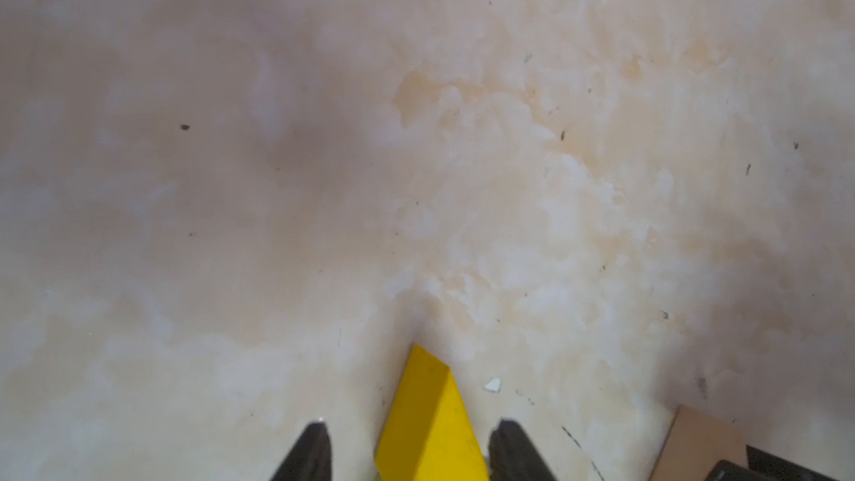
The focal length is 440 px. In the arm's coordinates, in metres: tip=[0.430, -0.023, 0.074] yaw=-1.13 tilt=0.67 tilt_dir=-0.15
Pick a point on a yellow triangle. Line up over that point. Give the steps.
Yellow triangle: pixel (433, 448)
Where the gripper would land: (337, 370)
Error right in the picture ≈ 0.023 m
Error up in the picture ≈ -0.017 m
Picture right, in the arm's axes = (cos(yaw), sin(yaw)) = (cos(-1.13), sin(-1.13)) = (0.427, -0.904)
Picture up, in the arm's axes = (-sin(yaw), cos(yaw)) = (0.904, 0.427)
Move = error right * picture right + error up * picture up = 0.023 * (0.427, -0.904) + (-0.017) * (0.904, 0.427) = (-0.006, -0.028) m
New position = tip + move = (0.430, -0.023) + (-0.006, -0.028) = (0.424, -0.051) m
Length of the move = sqrt((-0.006)^2 + (-0.028)^2) = 0.029 m
Lined up already (within 0.02 m)? 0.029 >= 0.02, so no
